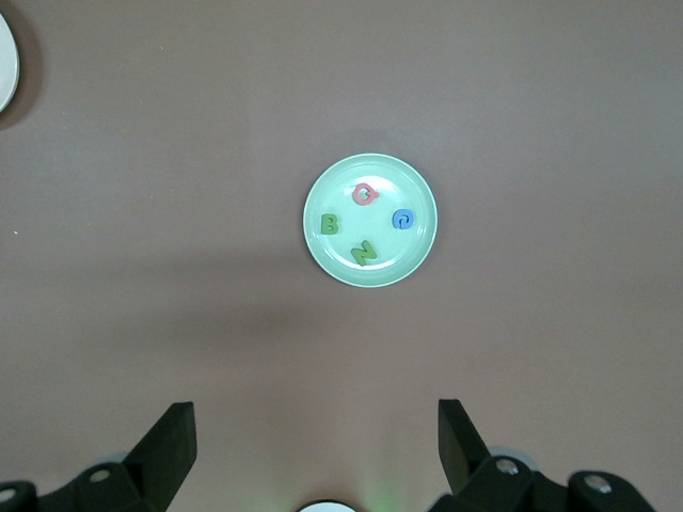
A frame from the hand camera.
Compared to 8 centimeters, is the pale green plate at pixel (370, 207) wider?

Yes

